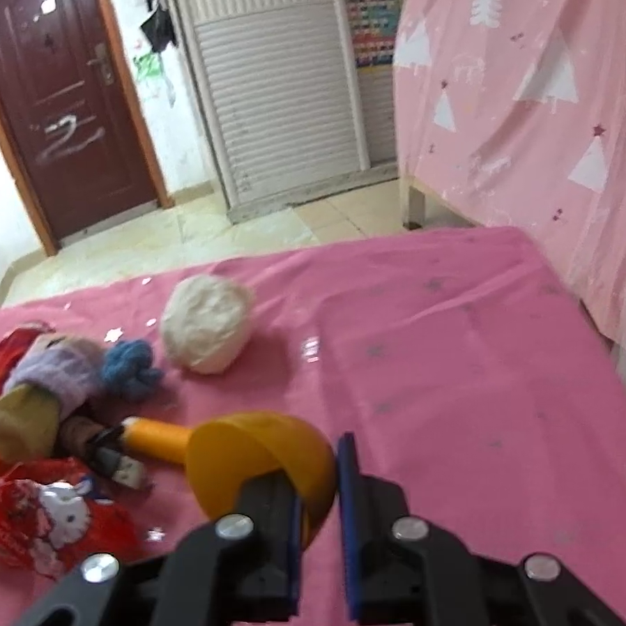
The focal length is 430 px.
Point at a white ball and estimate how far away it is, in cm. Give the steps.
Location: (207, 316)
Opposite edges: (190, 370), (222, 278)
Size in the image = sqrt((222 - 190)^2 + (370 - 278)^2) = 97 px
Physical size: about 5.3 cm
Depth = focal length * physical size / size in the image = 430 * 5.3 / 97 = 23.5 cm
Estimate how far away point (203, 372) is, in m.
0.223
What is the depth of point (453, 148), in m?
1.285
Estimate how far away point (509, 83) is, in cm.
96.2
